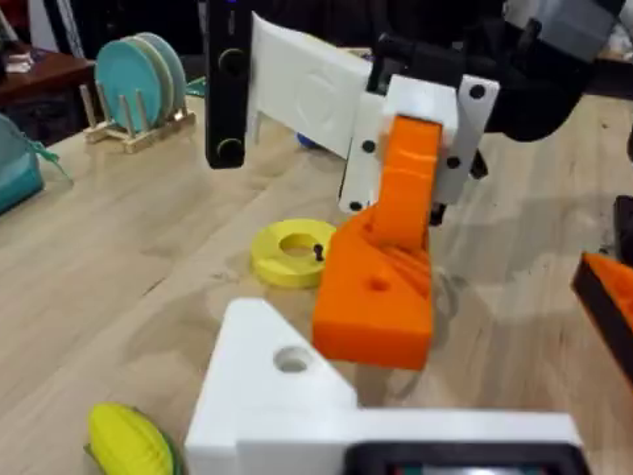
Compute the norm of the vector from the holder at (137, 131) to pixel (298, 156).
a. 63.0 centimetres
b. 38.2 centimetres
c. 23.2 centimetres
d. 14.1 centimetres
c
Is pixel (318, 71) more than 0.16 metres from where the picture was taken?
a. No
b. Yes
b
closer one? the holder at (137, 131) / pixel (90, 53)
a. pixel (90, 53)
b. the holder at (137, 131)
b
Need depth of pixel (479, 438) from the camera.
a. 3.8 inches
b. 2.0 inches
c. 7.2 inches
a
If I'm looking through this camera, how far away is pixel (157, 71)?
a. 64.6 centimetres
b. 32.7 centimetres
a
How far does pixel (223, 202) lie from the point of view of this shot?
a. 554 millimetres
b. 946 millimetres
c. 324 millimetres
a
